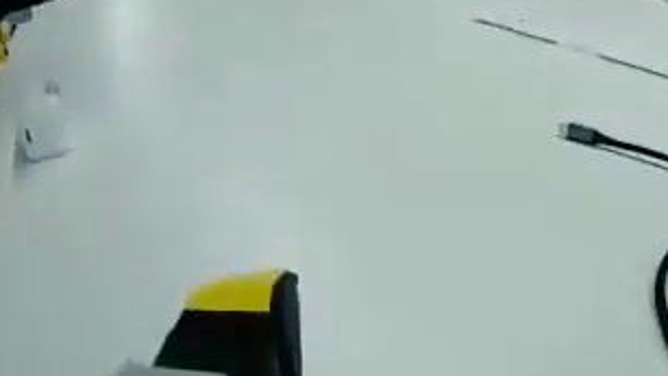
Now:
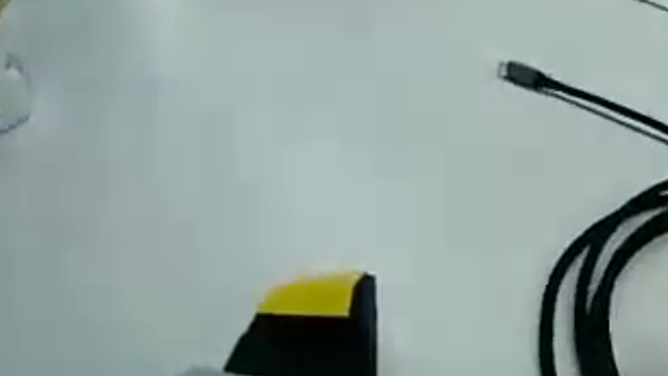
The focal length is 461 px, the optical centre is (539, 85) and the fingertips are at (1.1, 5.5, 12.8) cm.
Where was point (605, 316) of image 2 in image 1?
out of view
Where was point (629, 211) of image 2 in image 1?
out of view
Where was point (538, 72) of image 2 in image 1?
[595, 131]
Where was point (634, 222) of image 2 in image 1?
out of view
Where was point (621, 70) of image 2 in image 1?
[650, 127]
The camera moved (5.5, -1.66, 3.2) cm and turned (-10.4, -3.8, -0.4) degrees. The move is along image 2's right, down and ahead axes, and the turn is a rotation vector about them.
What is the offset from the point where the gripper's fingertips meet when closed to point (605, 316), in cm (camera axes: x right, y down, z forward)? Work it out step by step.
In image 1: out of view, so can't triangulate
Depth by eye ~ 13.4 cm
Right of the camera ~ 2.1 cm
Down from the camera ~ 7.5 cm
From the fingertips = (right, down, depth) - fingertips = (2.1, 7.5, 13.4) - (1.1, 5.5, 12.8) = (1.0, 2.0, 0.6) cm
If I closed now, would that point be between the fingertips? no
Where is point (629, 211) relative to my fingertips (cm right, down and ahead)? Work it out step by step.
In image 1: out of view, so can't triangulate
Depth by eye ~ 17.6 cm
Right of the camera ~ 3.6 cm
Down from the camera ~ 5.1 cm
From the fingertips = (right, down, depth) - fingertips = (3.6, 5.1, 17.6) - (1.1, 5.5, 12.8) = (2.5, -0.4, 4.8) cm
If I closed now, would that point be between the fingertips? no
